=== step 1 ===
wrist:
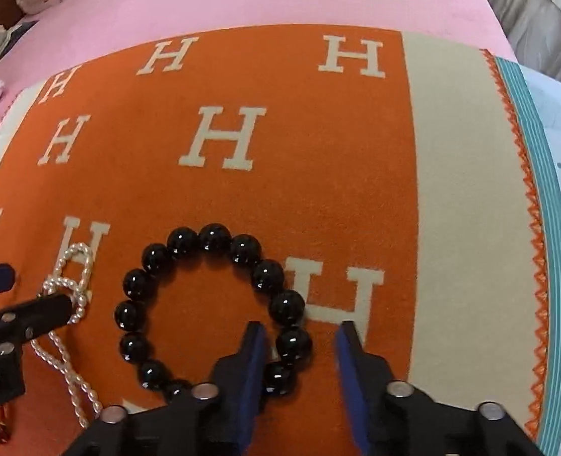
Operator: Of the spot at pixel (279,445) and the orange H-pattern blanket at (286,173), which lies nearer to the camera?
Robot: spot at pixel (279,445)
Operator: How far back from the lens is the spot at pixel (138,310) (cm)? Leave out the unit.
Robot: 12.7
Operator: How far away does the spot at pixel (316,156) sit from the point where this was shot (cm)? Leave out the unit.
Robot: 14.7
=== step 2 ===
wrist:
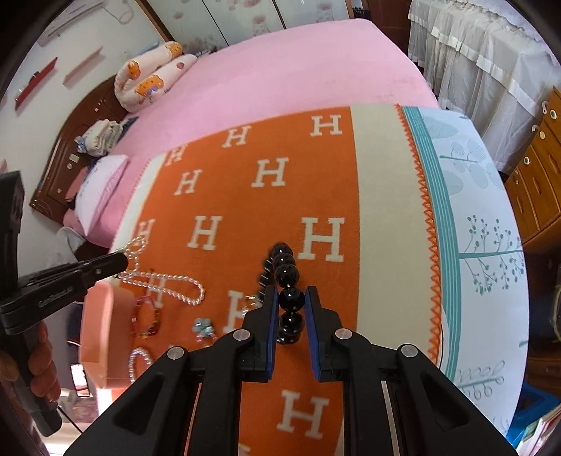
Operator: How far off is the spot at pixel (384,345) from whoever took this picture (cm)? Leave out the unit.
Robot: 15.2
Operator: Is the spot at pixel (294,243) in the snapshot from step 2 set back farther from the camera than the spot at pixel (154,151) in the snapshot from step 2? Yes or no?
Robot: No.
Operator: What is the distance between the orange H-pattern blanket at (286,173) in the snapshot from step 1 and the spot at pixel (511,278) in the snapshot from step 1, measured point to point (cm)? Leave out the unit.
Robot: 11.8
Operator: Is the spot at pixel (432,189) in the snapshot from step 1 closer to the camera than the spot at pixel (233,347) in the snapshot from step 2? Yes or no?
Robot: No.
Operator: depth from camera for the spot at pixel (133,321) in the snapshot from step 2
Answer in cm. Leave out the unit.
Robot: 23.8
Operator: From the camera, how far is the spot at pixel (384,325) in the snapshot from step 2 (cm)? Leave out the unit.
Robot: 15.8
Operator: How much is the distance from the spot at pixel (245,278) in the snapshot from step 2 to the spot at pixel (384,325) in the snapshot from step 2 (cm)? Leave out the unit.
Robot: 14.0
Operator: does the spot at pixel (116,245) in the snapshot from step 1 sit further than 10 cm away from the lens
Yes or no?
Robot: Yes.
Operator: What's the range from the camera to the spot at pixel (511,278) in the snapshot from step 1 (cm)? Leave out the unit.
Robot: 11.2
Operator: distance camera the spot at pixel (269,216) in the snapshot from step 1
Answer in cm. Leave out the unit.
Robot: 13.7
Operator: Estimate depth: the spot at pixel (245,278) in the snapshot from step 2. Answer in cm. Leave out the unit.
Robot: 21.3
